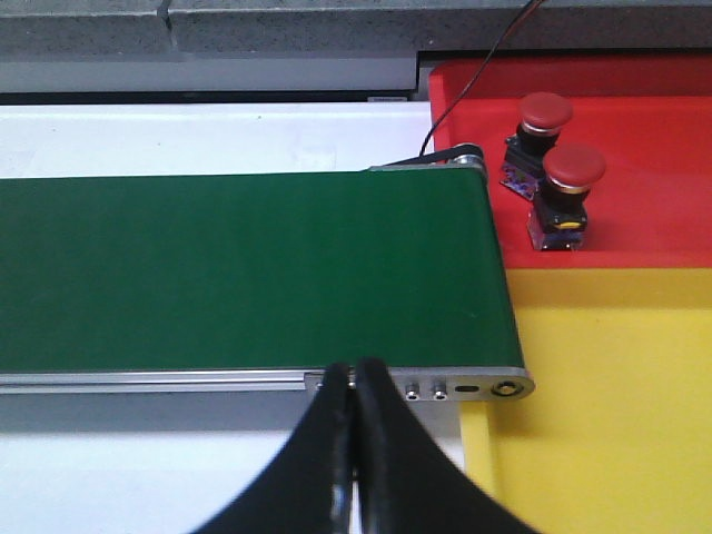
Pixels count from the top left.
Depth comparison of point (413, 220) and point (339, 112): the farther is point (339, 112).
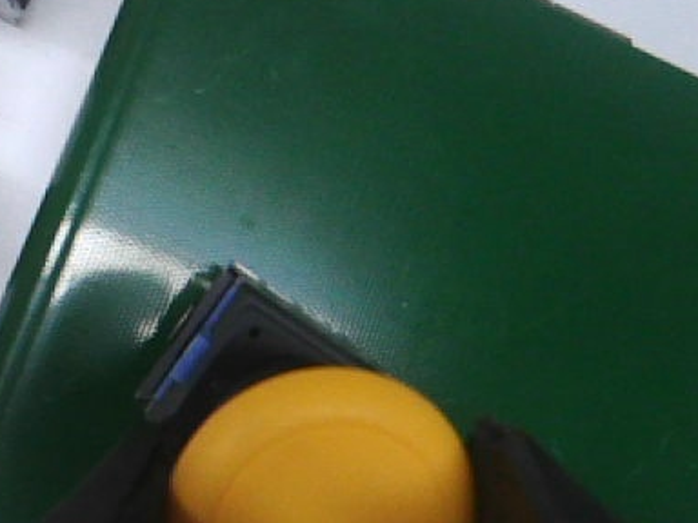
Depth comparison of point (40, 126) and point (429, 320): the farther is point (40, 126).
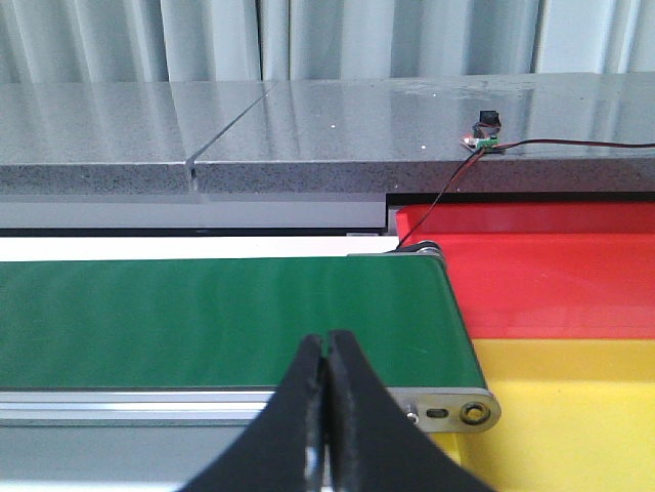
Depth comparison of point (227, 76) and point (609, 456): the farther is point (227, 76).
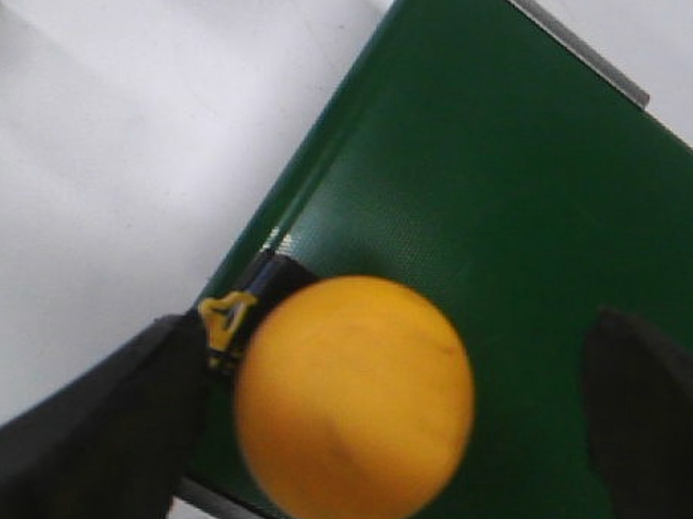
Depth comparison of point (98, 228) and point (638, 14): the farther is point (638, 14).
